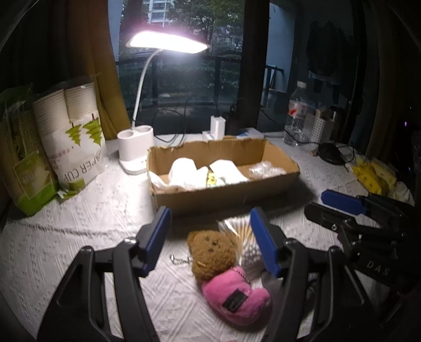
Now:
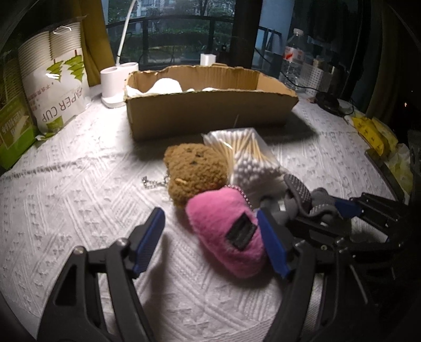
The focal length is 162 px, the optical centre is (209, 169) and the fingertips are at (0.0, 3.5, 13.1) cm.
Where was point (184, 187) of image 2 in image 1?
[203, 269]
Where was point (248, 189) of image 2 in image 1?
[252, 266]
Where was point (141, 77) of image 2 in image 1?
[158, 153]
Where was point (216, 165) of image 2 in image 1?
[227, 251]
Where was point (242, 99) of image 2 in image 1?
[250, 186]
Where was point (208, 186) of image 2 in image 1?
[220, 267]
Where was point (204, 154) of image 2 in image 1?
[218, 242]
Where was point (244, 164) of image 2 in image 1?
[249, 250]
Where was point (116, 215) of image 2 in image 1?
[152, 284]
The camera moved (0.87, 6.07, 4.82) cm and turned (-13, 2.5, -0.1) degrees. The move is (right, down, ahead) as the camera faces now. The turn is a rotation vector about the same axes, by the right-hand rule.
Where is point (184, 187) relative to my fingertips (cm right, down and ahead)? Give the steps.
Match in image 1: (203, 269)
Lens distortion: too large to triangulate
Depth by eye ≈ 12.5 cm
Right of the camera = (x - centre x) · depth / focal length = (184 - 209) · 12.5 / 162 = -1.9 cm
Down from the camera = (y - centre y) · depth / focal length = (187 - 169) · 12.5 / 162 = 1.4 cm
Offset = (right, down, depth) - fingertips = (-1.9, 1.4, 12.5) - (0.0, 3.5, 13.1) = (-1.9, -2.1, -0.6) cm
Between the fingers? no
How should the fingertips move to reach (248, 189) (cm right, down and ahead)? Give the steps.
Match in image 1: (252, 266)
Lens distortion: too large to triangulate
Depth by eye ≈ 14.6 cm
Right of the camera = (x - centre x) · depth / focal length = (248 - 209) · 14.6 / 162 = 3.5 cm
Down from the camera = (y - centre y) · depth / focal length = (189 - 169) · 14.6 / 162 = 1.8 cm
Offset = (right, down, depth) - fingertips = (3.5, 1.8, 14.6) - (0.0, 3.5, 13.1) = (3.5, -1.7, 1.5) cm
Between the fingers? no
